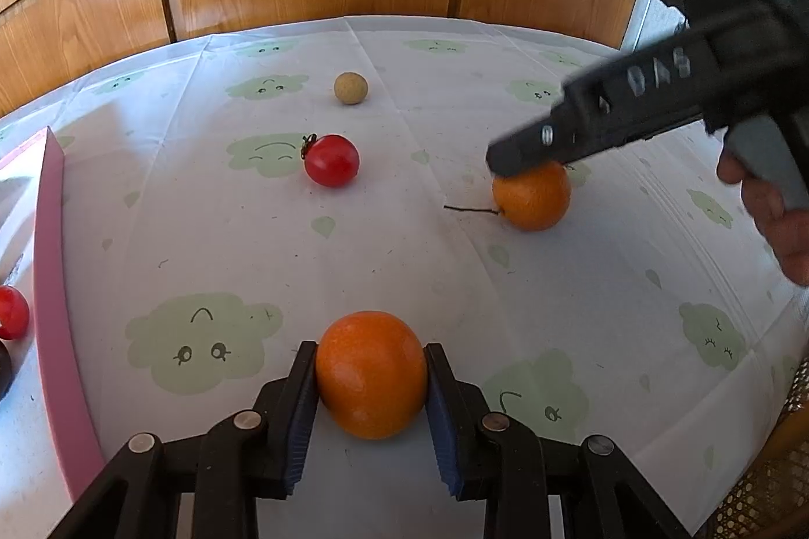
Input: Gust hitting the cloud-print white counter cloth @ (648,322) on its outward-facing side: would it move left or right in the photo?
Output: left
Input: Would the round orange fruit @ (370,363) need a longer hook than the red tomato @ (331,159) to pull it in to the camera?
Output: no
